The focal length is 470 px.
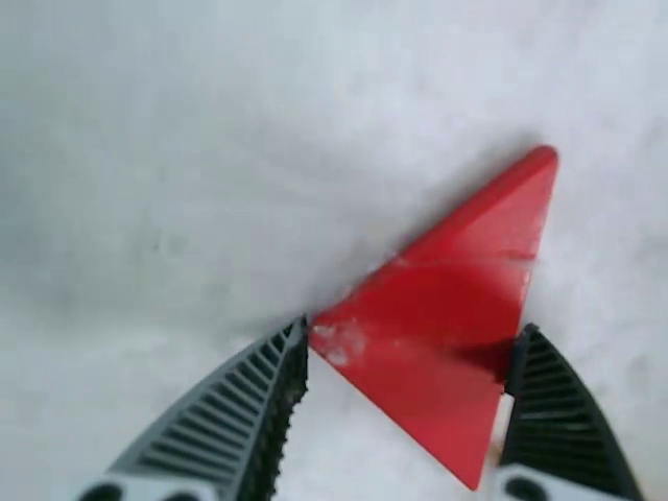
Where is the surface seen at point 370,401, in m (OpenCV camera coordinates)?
(0.010, 0.041, 0.129)

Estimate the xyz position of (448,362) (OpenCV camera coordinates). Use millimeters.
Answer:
(28, 27, 117)

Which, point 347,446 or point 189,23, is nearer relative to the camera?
point 189,23

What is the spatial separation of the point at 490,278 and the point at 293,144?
0.053 m

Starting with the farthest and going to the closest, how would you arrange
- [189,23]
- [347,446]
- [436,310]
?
[347,446] > [436,310] > [189,23]

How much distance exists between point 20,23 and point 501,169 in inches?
4.01

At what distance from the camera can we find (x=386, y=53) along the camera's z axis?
94mm

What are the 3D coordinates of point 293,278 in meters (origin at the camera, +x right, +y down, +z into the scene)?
(-0.010, 0.006, 0.114)

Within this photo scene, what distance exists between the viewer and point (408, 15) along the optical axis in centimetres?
9.1

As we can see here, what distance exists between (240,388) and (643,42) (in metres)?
0.107

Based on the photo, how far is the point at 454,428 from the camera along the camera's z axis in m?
0.124

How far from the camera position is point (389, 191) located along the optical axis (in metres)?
0.105

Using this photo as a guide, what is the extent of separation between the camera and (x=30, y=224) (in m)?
0.108

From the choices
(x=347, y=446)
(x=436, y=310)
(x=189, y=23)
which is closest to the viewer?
(x=189, y=23)

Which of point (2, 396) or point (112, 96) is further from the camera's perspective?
point (2, 396)

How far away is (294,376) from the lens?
0.108 metres

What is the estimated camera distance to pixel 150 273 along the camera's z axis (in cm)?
11.3

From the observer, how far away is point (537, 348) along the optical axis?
0.108m

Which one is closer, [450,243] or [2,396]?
[450,243]

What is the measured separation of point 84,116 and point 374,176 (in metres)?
0.062

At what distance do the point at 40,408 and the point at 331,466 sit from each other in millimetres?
83

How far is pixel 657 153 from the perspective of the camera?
10.2 centimetres
